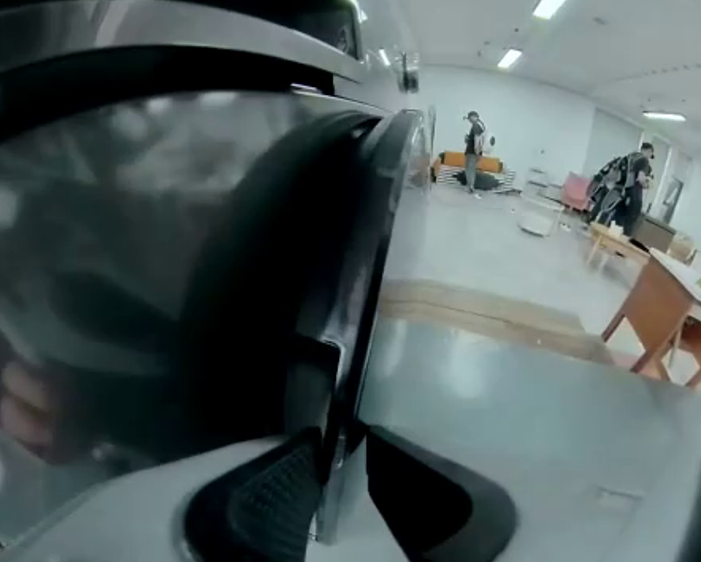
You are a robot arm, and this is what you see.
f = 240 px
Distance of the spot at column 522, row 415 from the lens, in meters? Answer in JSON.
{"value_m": 0.610}

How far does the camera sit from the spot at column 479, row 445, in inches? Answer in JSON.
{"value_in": 21.6}

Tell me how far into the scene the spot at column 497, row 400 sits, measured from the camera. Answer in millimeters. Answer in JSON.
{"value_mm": 669}

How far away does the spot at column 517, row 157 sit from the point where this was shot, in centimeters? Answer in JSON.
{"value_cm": 460.8}

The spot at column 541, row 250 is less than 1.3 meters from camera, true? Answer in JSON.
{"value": false}

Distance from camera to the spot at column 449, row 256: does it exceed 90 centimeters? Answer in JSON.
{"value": true}

